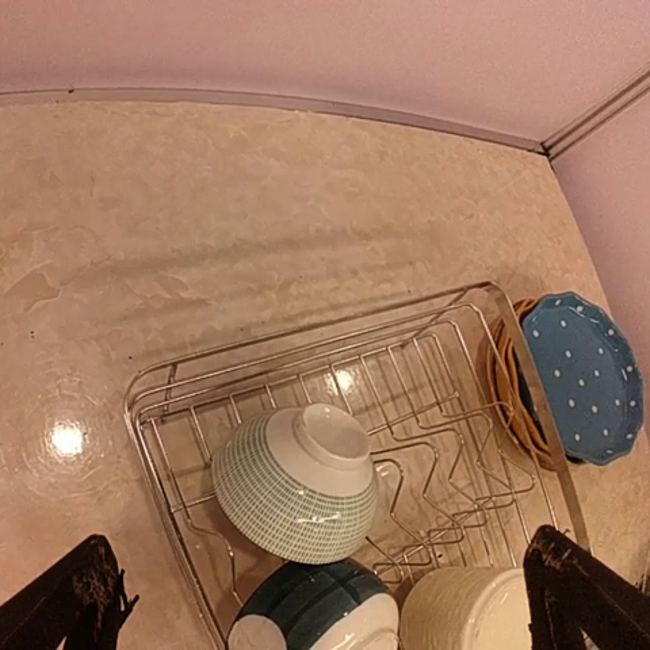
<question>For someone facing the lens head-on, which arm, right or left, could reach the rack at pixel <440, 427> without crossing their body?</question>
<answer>Left.</answer>
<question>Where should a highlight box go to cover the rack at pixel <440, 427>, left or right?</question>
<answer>Right.</answer>
